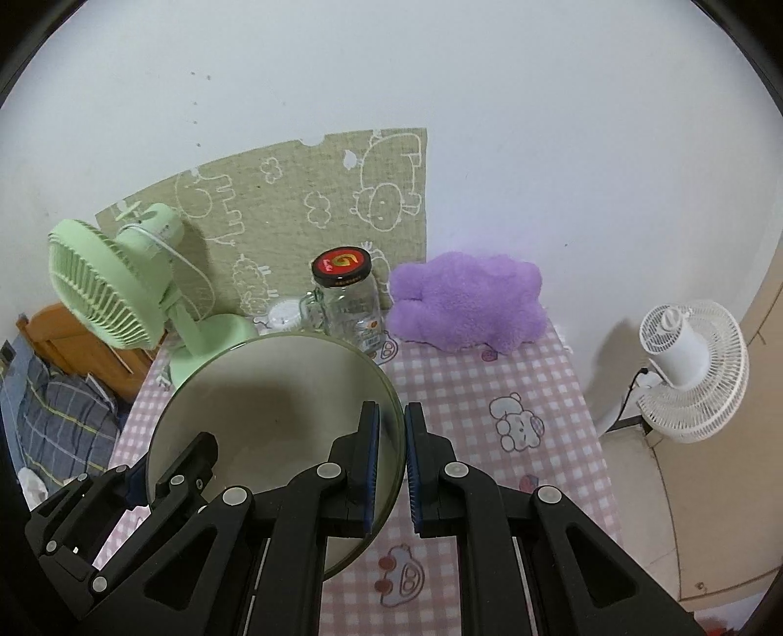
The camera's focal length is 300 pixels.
[request] Seen from the wrist camera, is moving the green desk fan toward the purple plush toy a move to the right or to the left?
[reply] Right.
[request] does moving the purple plush toy to the green desk fan mean bringing it closer to the camera or farther from the camera?
[reply] Closer.
[request] For grasp planning: is the width of the purple plush toy less than 3 inches? Yes or no?
[reply] No.
